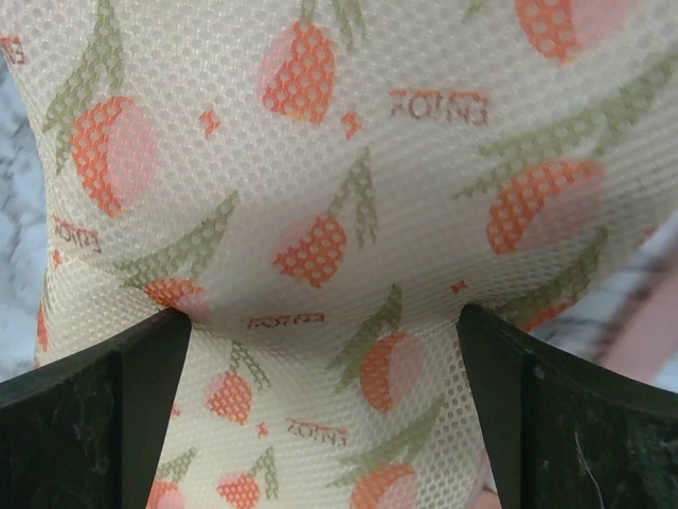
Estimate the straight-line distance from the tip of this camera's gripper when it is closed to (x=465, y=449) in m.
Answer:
0.065

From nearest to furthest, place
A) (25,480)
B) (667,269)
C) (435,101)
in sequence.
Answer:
(25,480) → (435,101) → (667,269)

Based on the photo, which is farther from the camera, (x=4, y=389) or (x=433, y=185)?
(x=433, y=185)

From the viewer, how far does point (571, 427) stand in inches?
3.06

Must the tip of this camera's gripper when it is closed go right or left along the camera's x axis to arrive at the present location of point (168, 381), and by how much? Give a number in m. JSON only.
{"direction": "left", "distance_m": 0.043}

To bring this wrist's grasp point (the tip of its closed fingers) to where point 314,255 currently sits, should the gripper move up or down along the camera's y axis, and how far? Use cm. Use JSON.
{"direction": "up", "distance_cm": 1.9}

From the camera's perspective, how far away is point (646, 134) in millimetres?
103

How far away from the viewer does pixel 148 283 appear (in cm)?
13.3

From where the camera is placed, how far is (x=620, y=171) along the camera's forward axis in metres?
0.107

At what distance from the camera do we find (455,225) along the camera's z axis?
11.8cm

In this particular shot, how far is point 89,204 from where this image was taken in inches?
4.91

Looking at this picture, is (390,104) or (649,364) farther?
(649,364)

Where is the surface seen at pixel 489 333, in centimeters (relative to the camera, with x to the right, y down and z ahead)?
(4.0, 2.1, 12.0)

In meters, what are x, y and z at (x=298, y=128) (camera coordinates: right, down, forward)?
(-0.010, -0.030, 0.111)

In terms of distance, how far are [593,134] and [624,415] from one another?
0.219 ft

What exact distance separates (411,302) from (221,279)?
5.5 cm

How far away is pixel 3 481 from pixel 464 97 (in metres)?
0.112

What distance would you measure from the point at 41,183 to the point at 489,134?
20.0cm

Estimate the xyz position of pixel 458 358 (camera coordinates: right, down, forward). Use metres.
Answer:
(0.038, 0.033, 0.145)

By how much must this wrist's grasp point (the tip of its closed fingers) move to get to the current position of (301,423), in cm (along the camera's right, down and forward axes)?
(-0.7, 3.8, 0.5)

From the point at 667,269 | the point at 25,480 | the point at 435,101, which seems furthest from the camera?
the point at 667,269

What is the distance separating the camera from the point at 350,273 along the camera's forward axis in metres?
0.127

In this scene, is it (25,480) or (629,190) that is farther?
(629,190)

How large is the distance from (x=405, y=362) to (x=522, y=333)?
4.2 cm

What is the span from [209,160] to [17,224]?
0.567 feet

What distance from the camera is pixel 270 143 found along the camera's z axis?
0.372 feet

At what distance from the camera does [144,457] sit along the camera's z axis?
0.379 feet
